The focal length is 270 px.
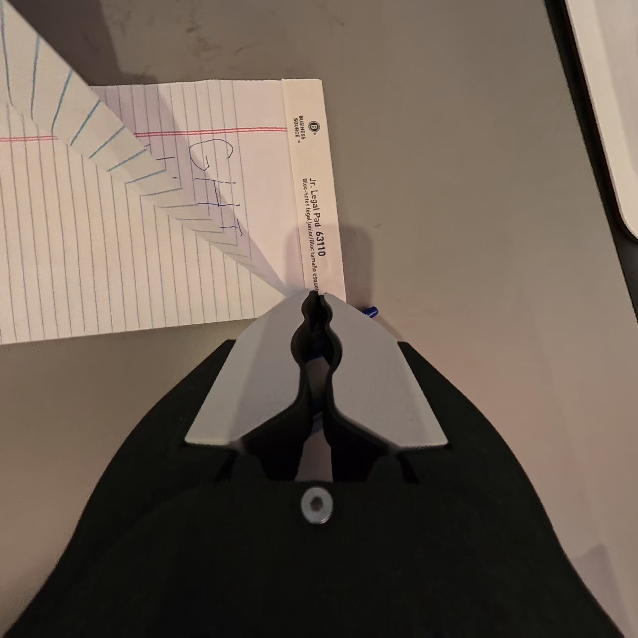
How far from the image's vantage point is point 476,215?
0.160m

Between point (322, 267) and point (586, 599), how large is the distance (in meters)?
0.136

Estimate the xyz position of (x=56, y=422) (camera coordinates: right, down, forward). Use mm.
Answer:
(-133, 52, 135)

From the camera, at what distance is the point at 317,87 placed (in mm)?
151

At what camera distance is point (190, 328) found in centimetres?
14.3

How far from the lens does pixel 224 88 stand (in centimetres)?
14.6

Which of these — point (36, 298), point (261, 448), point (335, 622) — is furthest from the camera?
point (36, 298)

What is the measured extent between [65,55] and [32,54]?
0.094m

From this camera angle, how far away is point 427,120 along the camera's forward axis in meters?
0.158

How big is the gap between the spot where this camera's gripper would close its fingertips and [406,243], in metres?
0.063

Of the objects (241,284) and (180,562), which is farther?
(241,284)

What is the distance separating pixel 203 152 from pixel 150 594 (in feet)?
0.563

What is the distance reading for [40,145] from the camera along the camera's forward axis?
0.137 meters

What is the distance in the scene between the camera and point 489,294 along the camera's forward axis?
15.9cm

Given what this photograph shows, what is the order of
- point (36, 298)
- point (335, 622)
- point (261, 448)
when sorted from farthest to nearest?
1. point (36, 298)
2. point (261, 448)
3. point (335, 622)

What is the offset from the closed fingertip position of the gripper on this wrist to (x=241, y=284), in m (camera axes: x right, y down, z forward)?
(-0.042, -0.009, 0.002)

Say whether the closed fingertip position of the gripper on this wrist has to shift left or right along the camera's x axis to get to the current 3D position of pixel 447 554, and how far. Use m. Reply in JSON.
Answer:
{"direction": "right", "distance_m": 0.021}

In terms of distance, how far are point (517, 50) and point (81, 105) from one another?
235 millimetres

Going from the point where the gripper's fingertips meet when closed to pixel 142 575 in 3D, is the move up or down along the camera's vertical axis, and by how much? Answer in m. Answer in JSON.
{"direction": "down", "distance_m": 0.049}

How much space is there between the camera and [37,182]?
0.136 meters

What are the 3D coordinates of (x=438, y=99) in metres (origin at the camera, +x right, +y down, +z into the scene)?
(0.071, -0.130, 0.159)

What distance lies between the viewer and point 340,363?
84 mm

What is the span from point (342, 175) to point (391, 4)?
10.7cm

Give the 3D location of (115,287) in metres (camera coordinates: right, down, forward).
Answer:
(-0.105, -0.016, 0.139)

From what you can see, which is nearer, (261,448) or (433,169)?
(261,448)

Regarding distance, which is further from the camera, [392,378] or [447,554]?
[392,378]

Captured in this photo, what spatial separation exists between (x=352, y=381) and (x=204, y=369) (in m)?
0.045
